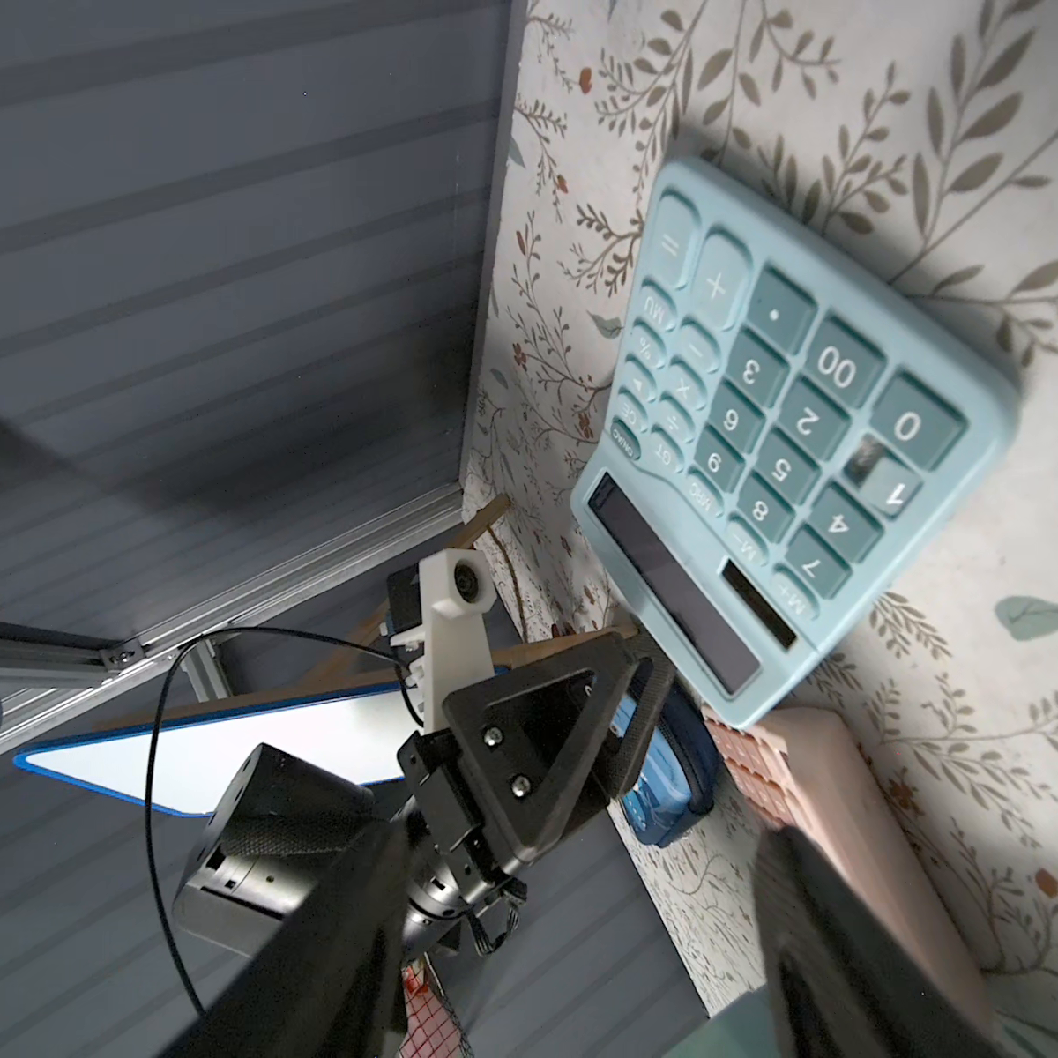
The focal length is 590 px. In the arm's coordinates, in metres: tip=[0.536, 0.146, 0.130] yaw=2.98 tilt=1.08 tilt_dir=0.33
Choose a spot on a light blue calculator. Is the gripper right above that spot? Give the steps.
Light blue calculator: at (808, 424)
Spot straight below the gripper: (1038, 535)
Error right in the image ≈ -0.052 m
Error up in the image ≈ 0.000 m
Image right, in the arm's axes = (cos(yaw), sin(yaw)) = (cos(2.98), sin(2.98)) = (-0.987, 0.161)
Image up, in the arm's axes = (-sin(yaw), cos(yaw)) = (-0.161, -0.987)
Move = error right × image right + error up × image up = -0.052 × (-0.987, 0.161) + 0.000 × (-0.161, -0.987) = (0.051, -0.008) m
New position = tip + move = (0.536, 0.146) + (0.051, -0.008) = (0.587, 0.138) m
Distance to move = √(0.051² + (-0.008)²) = 0.052 m
Lined up (within 0.02 m)? 0.052 ≥ 0.02, so no
